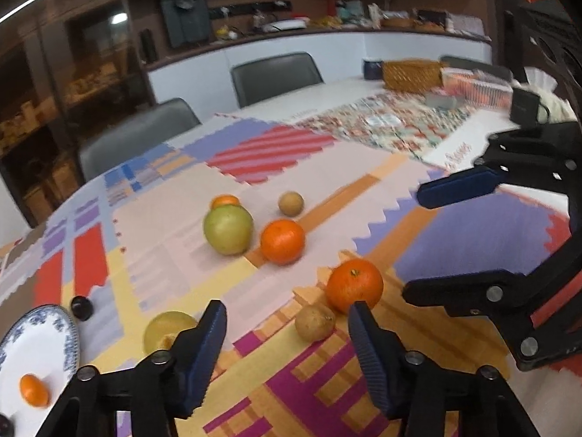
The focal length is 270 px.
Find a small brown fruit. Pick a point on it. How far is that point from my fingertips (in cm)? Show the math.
Where the fingertips would meet: pixel (286, 308), depth ≈ 13.1 cm
Small brown fruit: pixel (315, 322), depth ≈ 16.8 cm
Ahead = object depth - fingertip depth = 16.8 - 13.1 = 3.7 cm
Right of the fingertips ≈ 1.8 cm
Down from the fingertips ≈ 2.0 cm
Distance = sqrt(ahead^2 + right^2 + down^2) = sqrt(3.7^2 + 1.8^2 + 2.0^2) = 4.6 cm
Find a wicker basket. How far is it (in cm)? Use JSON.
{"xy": [411, 75], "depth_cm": 62.0}
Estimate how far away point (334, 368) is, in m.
0.162
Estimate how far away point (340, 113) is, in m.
0.554
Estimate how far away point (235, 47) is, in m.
1.055
